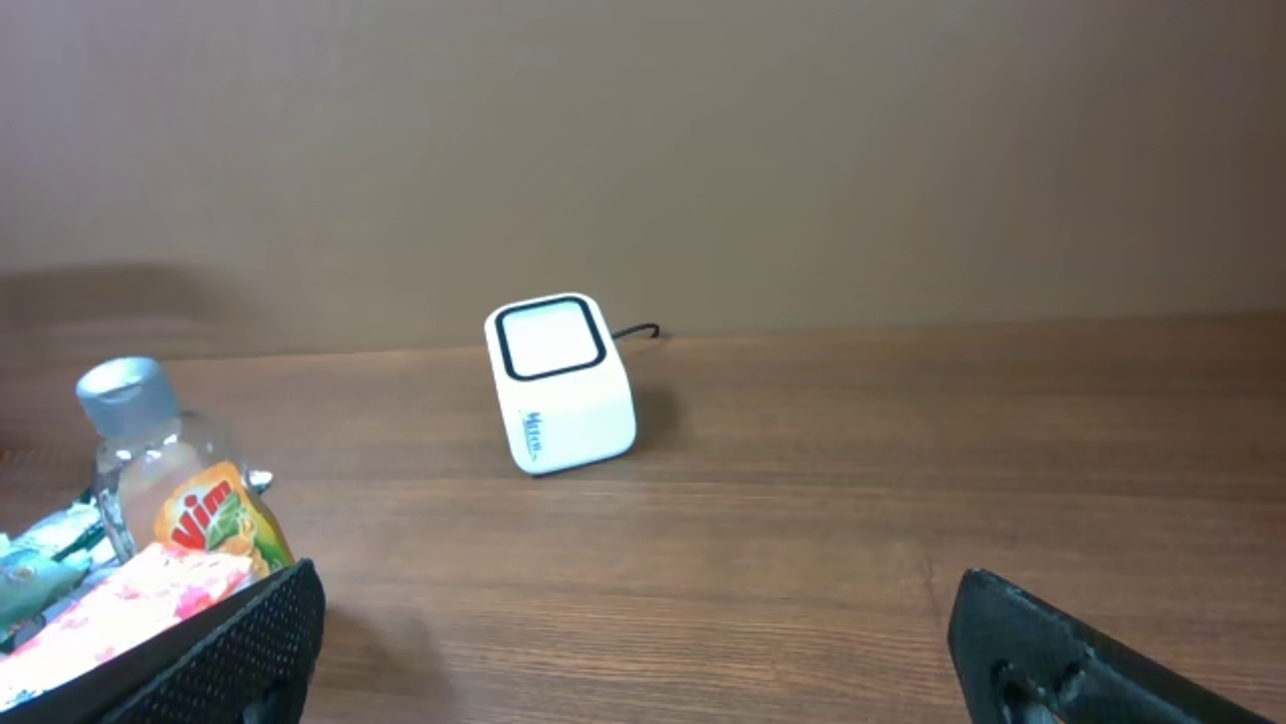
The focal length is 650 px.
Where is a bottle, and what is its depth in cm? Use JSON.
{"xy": [175, 495], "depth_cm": 28.5}
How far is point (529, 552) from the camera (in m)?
0.384
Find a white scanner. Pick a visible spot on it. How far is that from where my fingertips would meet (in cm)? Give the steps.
Where the fingertips would meet: pixel (635, 599), depth: about 9.5 cm
White scanner: pixel (555, 360), depth: about 46.0 cm
Ahead = object depth - fingertip depth = 46.0 - 9.5 = 36.5 cm
Right of the fingertips: about -5.7 cm
Down from the fingertips: about -3.4 cm
Distance = sqrt(ahead^2 + right^2 + down^2) = sqrt(36.5^2 + (-5.7)^2 + (-3.4)^2) = 37.1 cm
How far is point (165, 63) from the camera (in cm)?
59.1
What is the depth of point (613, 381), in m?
0.449
